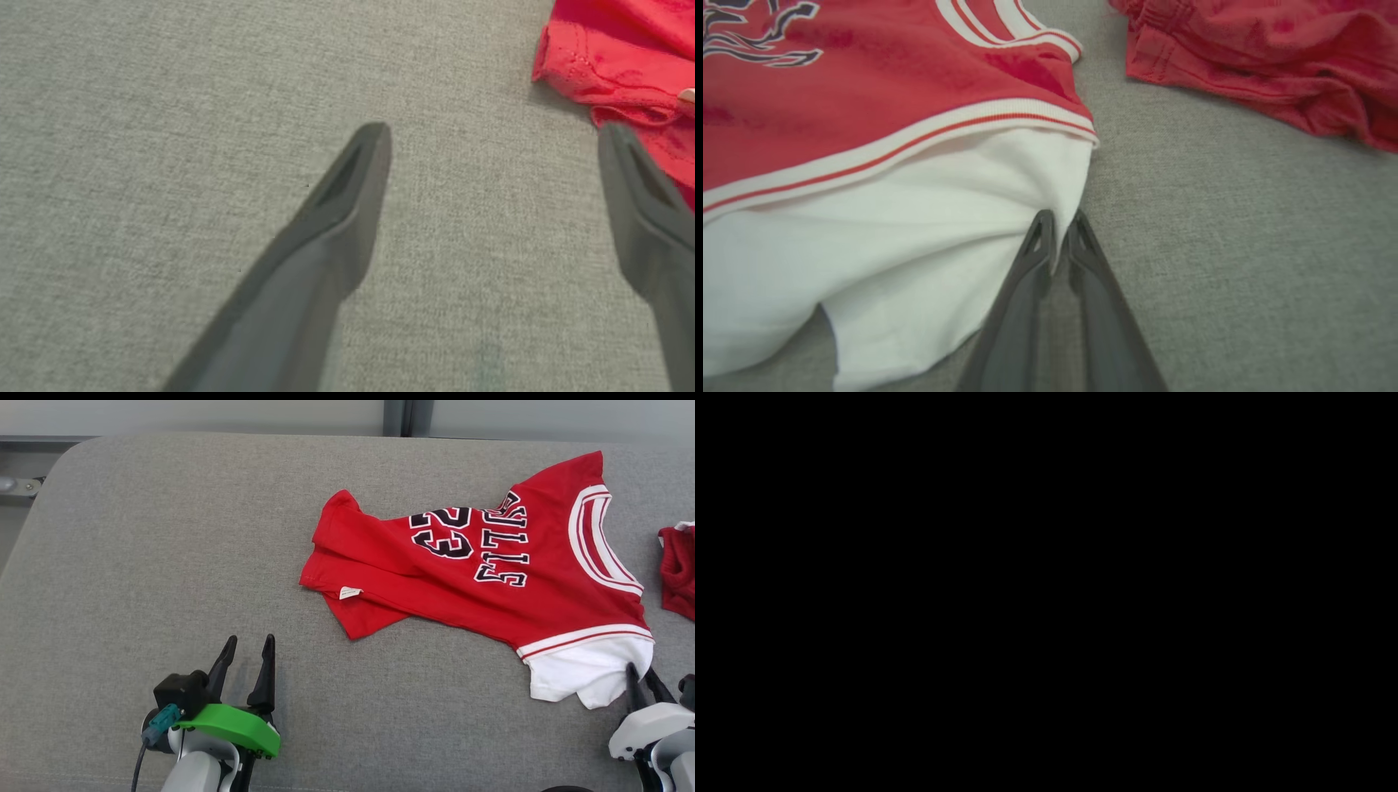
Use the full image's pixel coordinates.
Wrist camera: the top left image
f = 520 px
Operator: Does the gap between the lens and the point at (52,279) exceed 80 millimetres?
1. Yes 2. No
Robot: 1
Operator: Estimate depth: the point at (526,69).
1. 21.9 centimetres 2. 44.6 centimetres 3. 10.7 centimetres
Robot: 1
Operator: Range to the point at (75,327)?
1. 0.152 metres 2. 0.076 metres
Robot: 1
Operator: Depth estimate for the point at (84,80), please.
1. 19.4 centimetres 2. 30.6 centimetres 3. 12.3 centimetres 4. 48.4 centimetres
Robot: 1
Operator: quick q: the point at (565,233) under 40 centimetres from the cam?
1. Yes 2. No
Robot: 1
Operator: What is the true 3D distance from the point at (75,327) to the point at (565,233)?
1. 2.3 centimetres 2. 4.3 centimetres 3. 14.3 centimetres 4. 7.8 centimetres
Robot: 3
